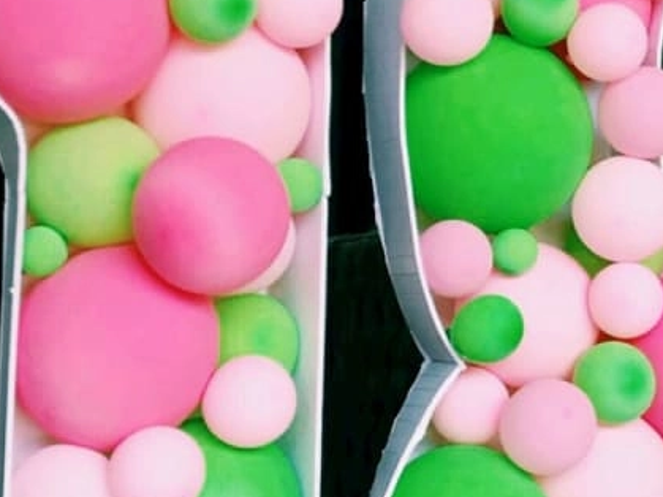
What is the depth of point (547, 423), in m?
1.62
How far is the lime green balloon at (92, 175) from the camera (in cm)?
155.5
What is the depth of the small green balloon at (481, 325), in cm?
162.3
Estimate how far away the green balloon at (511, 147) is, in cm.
162.8
